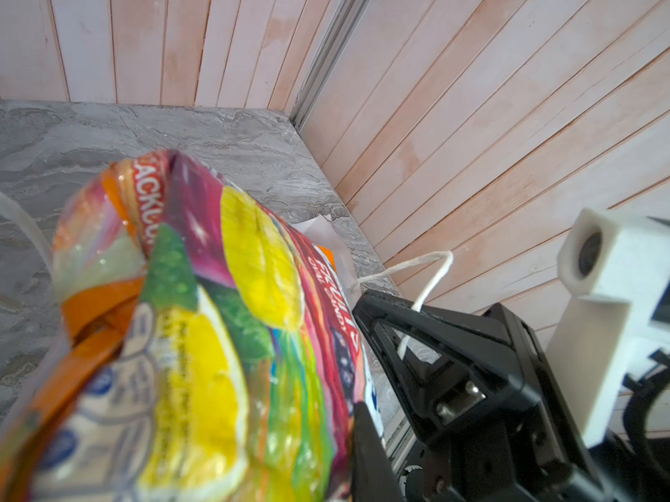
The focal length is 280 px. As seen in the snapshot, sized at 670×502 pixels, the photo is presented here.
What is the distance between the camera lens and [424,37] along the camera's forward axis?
0.561 metres

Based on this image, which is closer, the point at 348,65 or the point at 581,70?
the point at 581,70

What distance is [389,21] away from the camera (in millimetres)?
591

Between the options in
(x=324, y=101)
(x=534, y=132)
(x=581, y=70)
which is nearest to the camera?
(x=581, y=70)

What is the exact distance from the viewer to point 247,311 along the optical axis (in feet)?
0.215

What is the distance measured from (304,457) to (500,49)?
637 millimetres

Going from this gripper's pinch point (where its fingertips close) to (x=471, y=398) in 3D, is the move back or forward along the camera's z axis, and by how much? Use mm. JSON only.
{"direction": "forward", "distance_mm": 44}

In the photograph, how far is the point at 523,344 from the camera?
6.10 inches

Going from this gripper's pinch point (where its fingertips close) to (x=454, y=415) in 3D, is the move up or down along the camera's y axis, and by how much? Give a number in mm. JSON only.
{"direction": "down", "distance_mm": 25}

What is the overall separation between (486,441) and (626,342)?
0.071m

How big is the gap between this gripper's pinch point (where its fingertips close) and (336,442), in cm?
2.3

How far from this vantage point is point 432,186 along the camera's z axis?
0.634 meters

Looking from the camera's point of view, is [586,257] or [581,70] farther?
[581,70]

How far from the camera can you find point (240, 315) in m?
0.064

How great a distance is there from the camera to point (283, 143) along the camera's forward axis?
0.695 m

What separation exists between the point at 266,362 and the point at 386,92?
689mm

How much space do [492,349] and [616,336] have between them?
4.5 centimetres

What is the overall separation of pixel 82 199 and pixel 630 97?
63.2cm

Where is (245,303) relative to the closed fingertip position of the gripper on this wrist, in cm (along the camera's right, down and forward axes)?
(-2.0, -4.2, -2.6)

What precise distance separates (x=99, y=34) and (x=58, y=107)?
0.125 metres

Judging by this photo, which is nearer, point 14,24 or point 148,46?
point 14,24

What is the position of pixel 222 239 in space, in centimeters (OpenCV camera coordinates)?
(-2.9, -0.2, 7.1)

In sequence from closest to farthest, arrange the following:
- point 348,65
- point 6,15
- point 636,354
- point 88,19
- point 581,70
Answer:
1. point 636,354
2. point 6,15
3. point 88,19
4. point 581,70
5. point 348,65

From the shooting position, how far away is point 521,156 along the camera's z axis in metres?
0.518

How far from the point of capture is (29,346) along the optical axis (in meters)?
0.302

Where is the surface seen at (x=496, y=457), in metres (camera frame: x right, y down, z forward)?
(0.072, 0.087, 0.125)

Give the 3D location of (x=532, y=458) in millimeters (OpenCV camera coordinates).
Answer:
(81, 80, 114)
